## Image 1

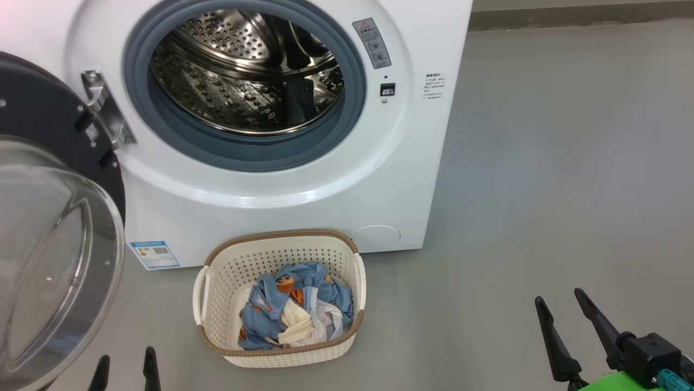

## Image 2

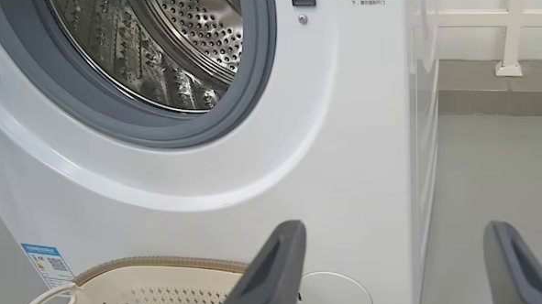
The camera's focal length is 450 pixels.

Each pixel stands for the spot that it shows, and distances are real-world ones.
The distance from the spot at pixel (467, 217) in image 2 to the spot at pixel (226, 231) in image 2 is 17.3 in.
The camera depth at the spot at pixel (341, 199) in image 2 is 18.6 in.
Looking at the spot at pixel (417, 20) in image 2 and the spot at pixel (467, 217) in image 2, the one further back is the spot at pixel (467, 217) in image 2.
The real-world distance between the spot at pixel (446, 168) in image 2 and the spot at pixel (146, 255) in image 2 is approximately 23.4 in.
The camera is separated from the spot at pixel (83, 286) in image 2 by 24.1 in.
